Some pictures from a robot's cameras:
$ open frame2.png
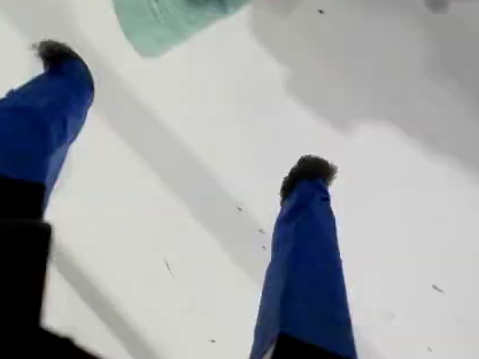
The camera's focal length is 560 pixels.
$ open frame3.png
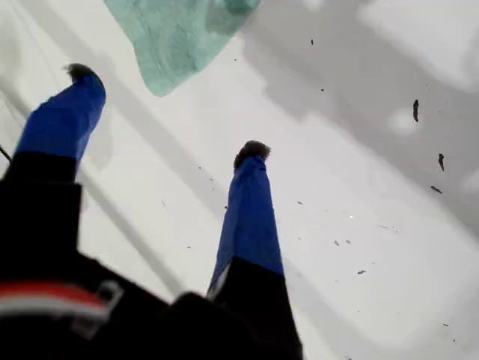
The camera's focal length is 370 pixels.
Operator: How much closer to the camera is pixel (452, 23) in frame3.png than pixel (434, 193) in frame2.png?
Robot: 36 millimeters.
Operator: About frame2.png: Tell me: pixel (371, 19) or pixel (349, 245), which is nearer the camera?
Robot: Pixel (371, 19).
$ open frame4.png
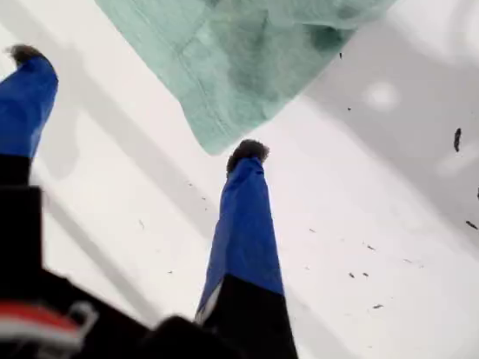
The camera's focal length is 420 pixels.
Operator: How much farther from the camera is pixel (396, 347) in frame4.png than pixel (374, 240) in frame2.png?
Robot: 57 millimeters.
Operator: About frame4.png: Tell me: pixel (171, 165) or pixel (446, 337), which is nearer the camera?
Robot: Pixel (446, 337).
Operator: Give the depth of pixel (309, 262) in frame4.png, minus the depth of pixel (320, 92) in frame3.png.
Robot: 67 millimeters.
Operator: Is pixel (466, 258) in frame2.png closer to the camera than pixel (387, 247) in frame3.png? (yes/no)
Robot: Yes.
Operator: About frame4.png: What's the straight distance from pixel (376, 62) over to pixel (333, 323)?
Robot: Approximately 179 millimeters.
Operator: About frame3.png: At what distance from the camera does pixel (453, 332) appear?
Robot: Approximately 227 millimeters.
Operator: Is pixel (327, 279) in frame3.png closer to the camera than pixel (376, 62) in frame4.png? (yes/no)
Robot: No.
